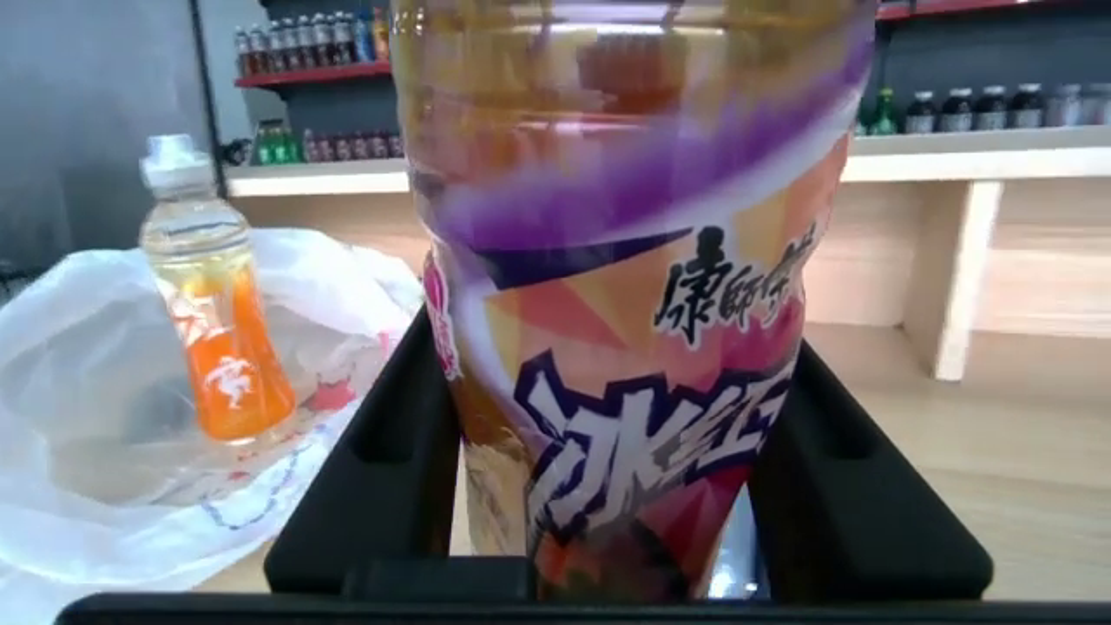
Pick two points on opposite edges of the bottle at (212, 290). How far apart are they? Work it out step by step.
Real size ≈ 22.3 cm
Opposite edges: (162, 136), (260, 436)
Size in the image = √((260 − 162)² + (436 − 136)²) = 316 px
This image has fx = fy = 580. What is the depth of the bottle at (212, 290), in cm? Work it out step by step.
Depth = focal length × real size ÷ size in the image = 580 × 22.3 ÷ 316 = 40.9 cm
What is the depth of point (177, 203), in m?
0.390
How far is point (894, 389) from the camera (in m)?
0.442
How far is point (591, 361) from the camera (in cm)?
7.3
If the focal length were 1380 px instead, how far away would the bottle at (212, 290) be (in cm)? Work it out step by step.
Depth = focal length × real size ÷ size in the image = 1380 × 22.3 ÷ 316 = 97.4 cm
